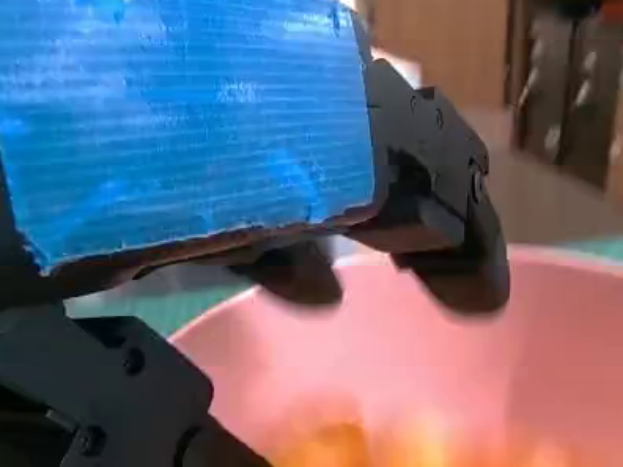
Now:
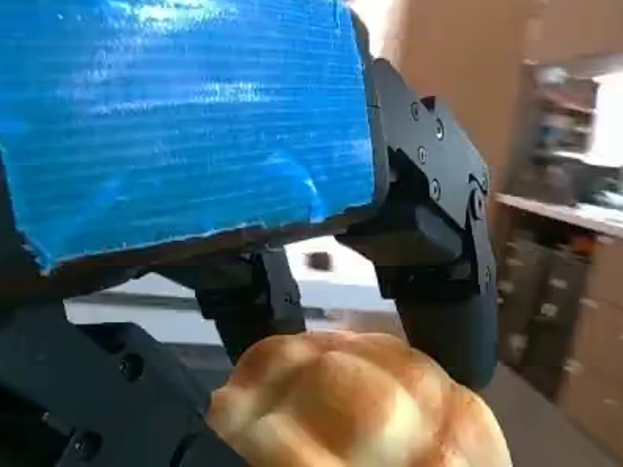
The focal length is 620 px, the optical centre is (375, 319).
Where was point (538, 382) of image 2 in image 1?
[583, 171]
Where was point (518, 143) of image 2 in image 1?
out of view
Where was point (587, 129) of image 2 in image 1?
out of view
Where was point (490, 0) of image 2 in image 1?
out of view
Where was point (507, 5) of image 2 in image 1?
out of view
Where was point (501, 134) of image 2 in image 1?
out of view
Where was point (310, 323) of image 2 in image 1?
hidden
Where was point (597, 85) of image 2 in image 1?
out of view
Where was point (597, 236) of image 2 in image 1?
out of view
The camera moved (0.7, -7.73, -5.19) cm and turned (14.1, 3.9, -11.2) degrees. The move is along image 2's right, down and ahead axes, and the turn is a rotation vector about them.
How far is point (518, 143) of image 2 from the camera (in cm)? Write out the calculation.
Match in image 1: out of view, so can't triangulate
Depth ~ 312.5 cm
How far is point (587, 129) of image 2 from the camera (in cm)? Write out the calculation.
Match in image 1: out of view, so can't triangulate
Depth ~ 295.8 cm
